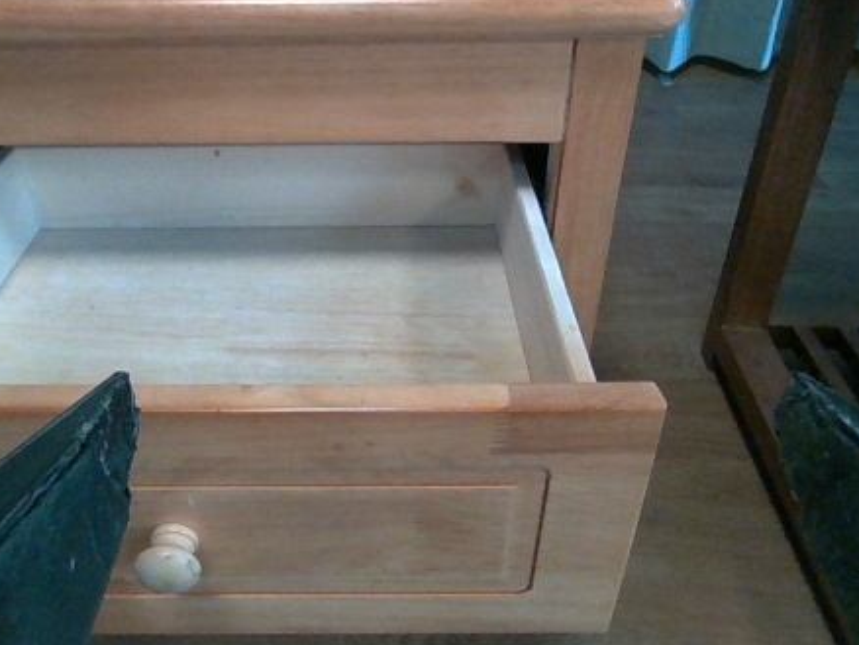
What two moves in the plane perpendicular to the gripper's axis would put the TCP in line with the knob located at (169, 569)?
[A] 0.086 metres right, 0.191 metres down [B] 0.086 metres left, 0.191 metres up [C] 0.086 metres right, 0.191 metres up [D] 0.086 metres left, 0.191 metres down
[D]
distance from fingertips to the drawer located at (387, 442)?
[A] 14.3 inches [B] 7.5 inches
[B]
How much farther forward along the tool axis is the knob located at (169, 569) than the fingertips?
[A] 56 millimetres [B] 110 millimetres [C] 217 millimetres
[B]
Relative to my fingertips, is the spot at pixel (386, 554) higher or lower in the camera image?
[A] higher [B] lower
[B]
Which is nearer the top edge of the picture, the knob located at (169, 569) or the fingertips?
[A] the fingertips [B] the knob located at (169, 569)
[A]
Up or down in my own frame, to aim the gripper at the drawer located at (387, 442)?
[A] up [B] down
[B]
